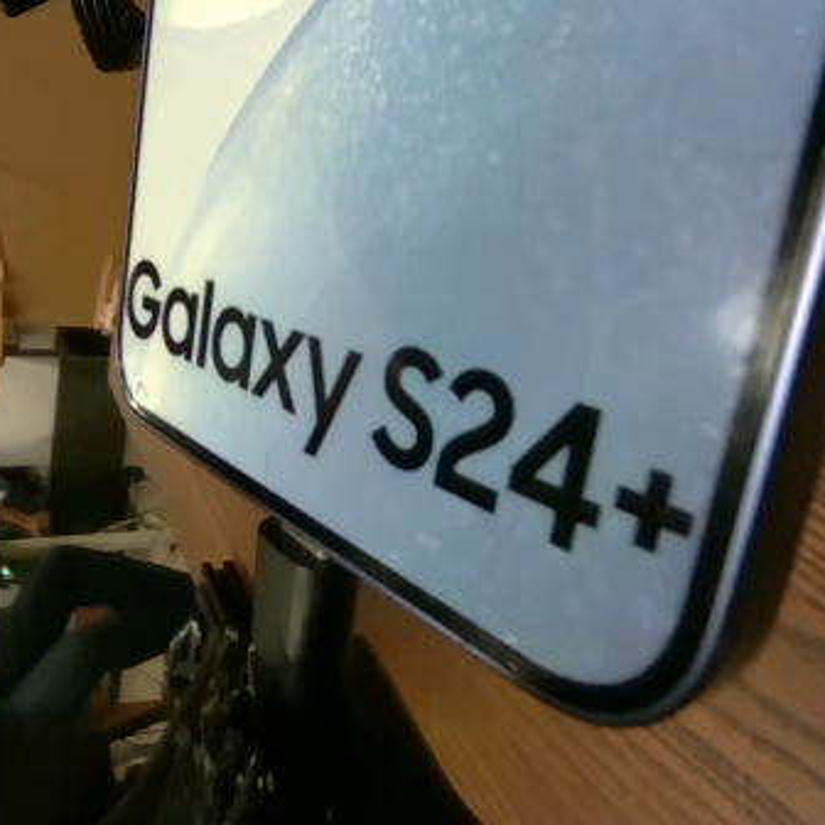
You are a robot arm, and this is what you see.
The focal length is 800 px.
Compared with the jaws, the phone at pixel (516, 165) is off to the right.
The scene depth at the phone at pixel (516, 165) is five centimetres.
